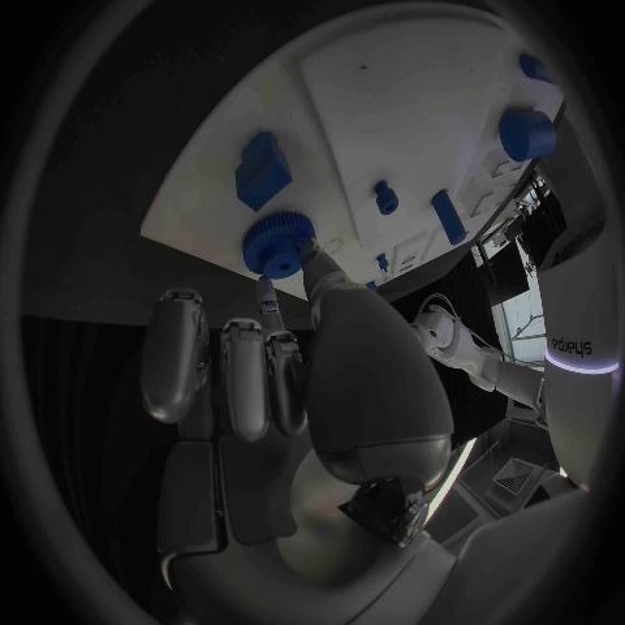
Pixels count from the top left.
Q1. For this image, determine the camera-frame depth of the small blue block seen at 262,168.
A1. 57 millimeters

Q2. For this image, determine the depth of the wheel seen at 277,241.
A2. 118 millimeters

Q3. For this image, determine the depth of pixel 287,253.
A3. 119 millimeters

